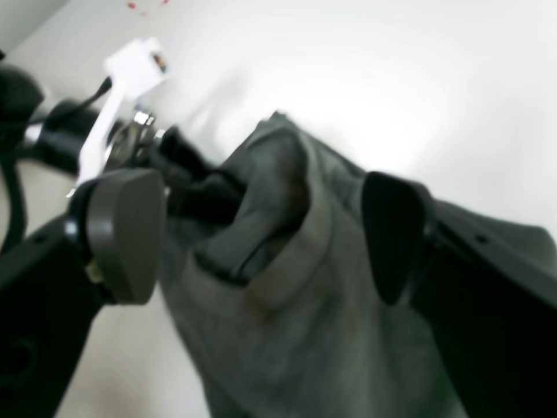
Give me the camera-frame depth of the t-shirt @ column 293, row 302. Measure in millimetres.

~237 mm

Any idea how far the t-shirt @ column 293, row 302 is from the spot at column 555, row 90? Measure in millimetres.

~269 mm

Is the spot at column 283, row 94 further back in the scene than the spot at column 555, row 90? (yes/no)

yes

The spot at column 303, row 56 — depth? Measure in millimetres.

~356 mm

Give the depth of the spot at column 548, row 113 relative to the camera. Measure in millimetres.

~259 mm

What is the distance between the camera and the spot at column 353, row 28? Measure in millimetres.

~354 mm

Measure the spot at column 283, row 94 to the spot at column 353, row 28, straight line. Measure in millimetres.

~111 mm

